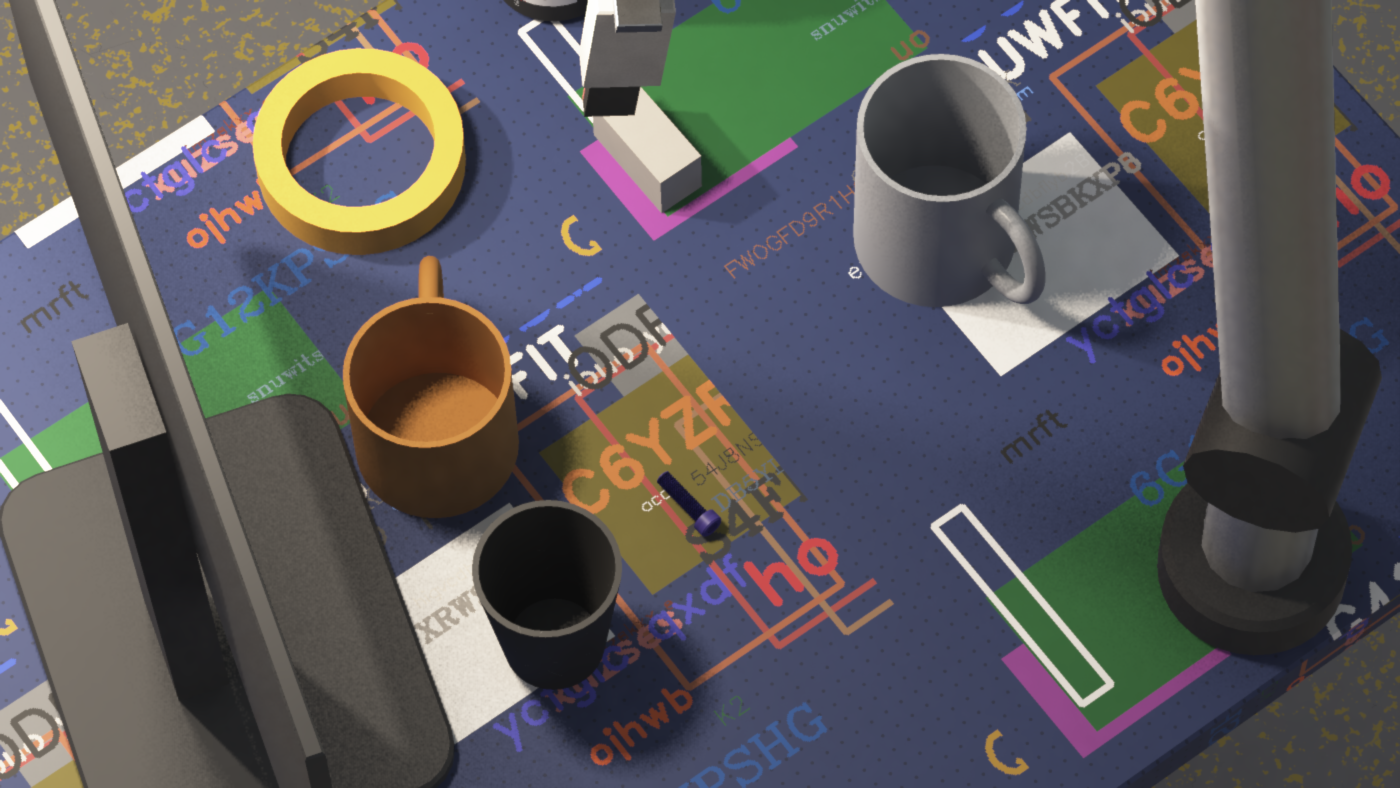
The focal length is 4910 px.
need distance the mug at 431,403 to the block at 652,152 roughly 0.17 meters
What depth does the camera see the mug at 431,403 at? roughly 2.37 meters
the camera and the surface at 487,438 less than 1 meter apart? no
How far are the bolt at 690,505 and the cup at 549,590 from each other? roughly 0.08 meters
